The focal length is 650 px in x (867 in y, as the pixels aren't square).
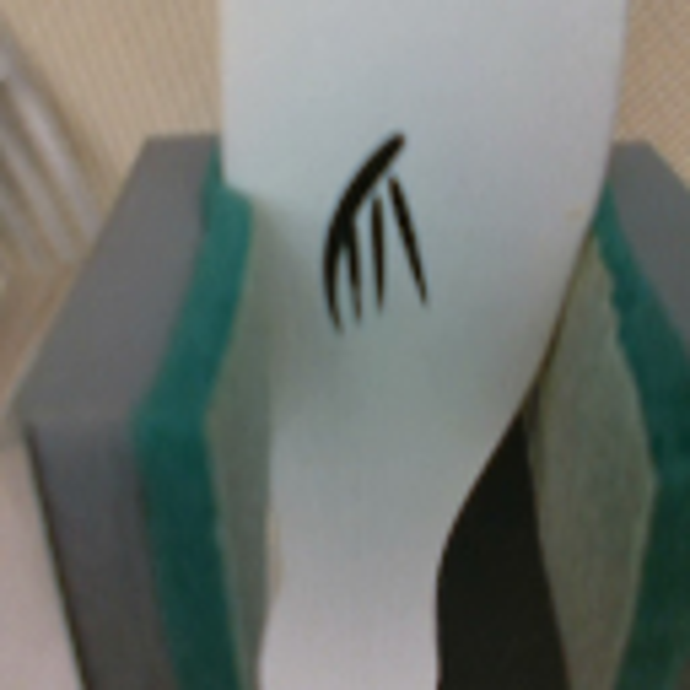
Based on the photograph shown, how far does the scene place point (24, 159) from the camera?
4.71 inches

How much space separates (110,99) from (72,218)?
0.061 ft

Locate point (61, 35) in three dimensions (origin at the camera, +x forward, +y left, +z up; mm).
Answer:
(112, 48, 40)

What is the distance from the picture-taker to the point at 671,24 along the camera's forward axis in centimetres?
10.6

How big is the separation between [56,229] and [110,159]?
0.049ft

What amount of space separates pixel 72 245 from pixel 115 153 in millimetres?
16

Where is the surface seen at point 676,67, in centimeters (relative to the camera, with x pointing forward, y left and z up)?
(10.8, -5.4, 3.5)

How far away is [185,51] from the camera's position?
0.112m

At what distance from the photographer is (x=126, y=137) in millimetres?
118

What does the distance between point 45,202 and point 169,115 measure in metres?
0.027

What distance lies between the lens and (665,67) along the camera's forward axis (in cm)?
10.8

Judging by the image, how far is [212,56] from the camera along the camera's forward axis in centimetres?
11.1

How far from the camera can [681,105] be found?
110 mm

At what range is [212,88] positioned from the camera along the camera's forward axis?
11.3cm

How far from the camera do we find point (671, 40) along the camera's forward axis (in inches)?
4.20

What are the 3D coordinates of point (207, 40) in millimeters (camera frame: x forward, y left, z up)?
(110, 23, 39)
